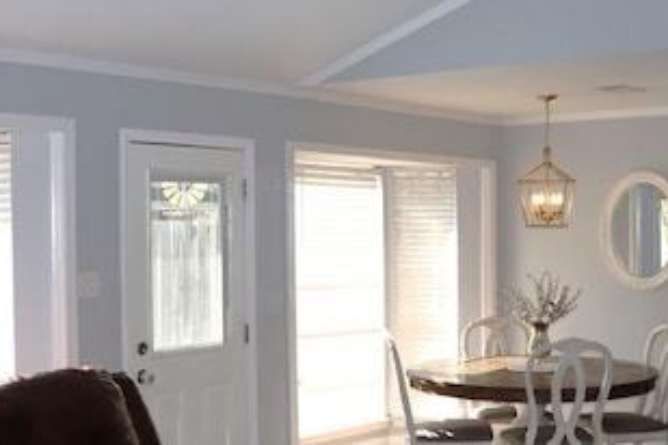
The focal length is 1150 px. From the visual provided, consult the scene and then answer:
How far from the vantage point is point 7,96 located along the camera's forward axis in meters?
5.05

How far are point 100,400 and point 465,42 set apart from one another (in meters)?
2.53

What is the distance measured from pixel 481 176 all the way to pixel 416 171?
0.47 metres

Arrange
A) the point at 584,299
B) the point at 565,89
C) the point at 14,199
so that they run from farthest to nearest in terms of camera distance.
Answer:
the point at 584,299
the point at 565,89
the point at 14,199

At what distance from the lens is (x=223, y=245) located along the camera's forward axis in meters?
6.05

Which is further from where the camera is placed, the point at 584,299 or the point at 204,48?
the point at 584,299

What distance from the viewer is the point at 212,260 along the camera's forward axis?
600 cm

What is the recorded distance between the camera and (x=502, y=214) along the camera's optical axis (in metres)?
8.13

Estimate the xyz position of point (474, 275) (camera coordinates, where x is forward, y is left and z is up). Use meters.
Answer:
(7.92, -0.97, -0.37)

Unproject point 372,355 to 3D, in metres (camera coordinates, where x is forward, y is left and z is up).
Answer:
(7.87, -0.27, -0.91)

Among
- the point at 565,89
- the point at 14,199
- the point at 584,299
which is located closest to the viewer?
the point at 14,199

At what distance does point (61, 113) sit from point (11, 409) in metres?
1.55

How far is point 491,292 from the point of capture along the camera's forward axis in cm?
797

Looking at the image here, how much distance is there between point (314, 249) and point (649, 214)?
86.4 inches

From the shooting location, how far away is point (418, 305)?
26.0ft

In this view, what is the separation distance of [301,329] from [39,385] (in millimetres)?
3098

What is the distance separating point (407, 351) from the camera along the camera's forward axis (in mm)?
7928

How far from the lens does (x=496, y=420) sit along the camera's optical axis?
675 cm

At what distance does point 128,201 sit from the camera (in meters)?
5.52

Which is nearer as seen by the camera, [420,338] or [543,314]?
[543,314]

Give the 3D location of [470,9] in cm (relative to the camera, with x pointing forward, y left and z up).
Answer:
(569, -67, 105)

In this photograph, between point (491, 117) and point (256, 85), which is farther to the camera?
point (491, 117)

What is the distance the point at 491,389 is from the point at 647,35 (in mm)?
1898
